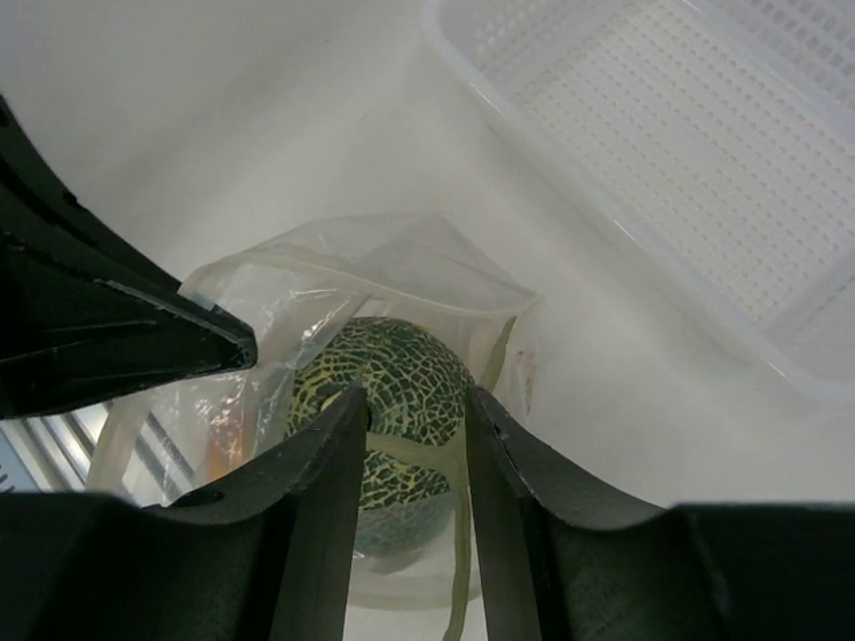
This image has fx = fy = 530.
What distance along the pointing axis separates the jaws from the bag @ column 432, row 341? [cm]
7.9 centimetres ahead.
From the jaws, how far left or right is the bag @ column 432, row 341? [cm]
Looks like 0.6 centimetres to the right.
